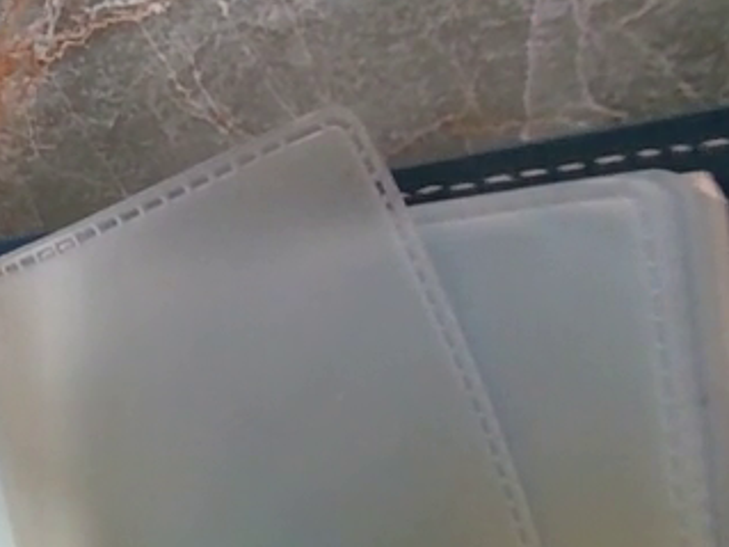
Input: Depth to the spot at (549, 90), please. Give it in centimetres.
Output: 8.2
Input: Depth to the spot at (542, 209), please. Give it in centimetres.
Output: 8.0
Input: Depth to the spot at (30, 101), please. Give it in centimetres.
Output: 10.2
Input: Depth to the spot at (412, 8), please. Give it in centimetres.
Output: 8.5
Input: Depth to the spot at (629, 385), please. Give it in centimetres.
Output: 7.9
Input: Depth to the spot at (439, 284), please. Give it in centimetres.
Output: 8.4
